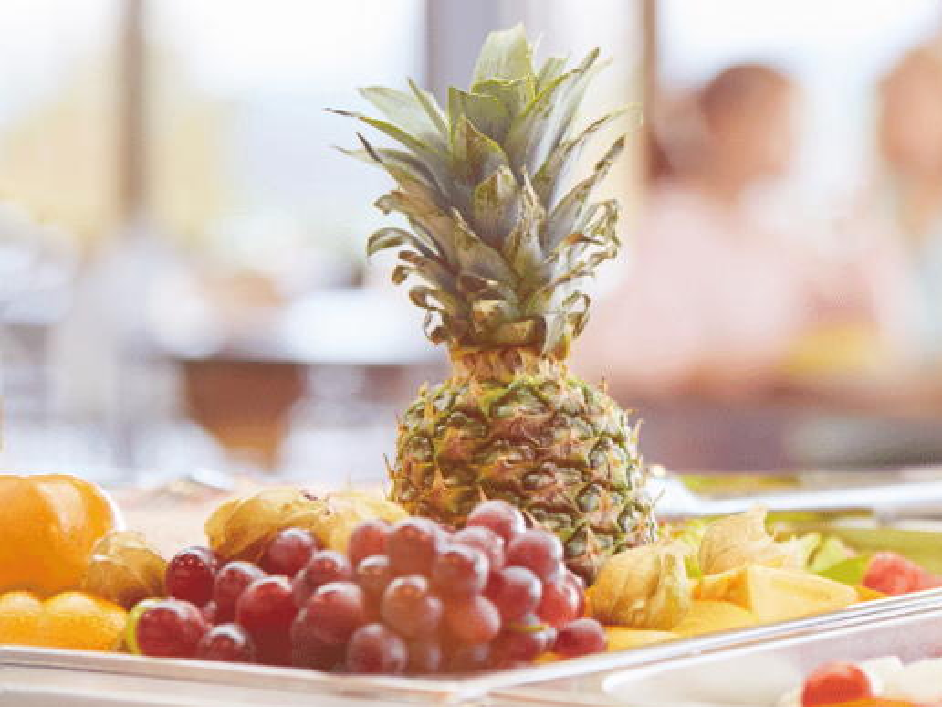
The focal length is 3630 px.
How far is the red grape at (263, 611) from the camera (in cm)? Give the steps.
Opposite edges: (267, 576), (267, 647)
Actual size ≈ 2.8 cm
Size in the image = 647 − 576 = 71 px
Depth = focal length × actual size ÷ size in the image = 3630 × 2.8 ÷ 71 = 143.2 cm
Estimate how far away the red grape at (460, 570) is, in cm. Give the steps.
Opposite edges: (431, 573), (490, 572)
Actual size ≈ 2.2 cm
Size in the image = √((490 − 431)² + (573 − 572)²) = 59 px
Depth = focal length × actual size ÷ size in the image = 3630 × 2.2 ÷ 59 = 135.4 cm
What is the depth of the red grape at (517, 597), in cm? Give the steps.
Opposite edges: (502, 569), (531, 614)
Actual size ≈ 2.1 cm
Size in the image = √((531 − 502)² + (614 − 569)²) = 54 px
Depth = focal length × actual size ÷ size in the image = 3630 × 2.1 ÷ 54 = 141.2 cm
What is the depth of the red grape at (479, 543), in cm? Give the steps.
Opposite edges: (452, 533), (503, 565)
Actual size ≈ 2.3 cm
Size in the image = √((503 − 452)² + (565 − 533)²) = 60 px
Depth = focal length × actual size ÷ size in the image = 3630 × 2.3 ÷ 60 = 139.2 cm
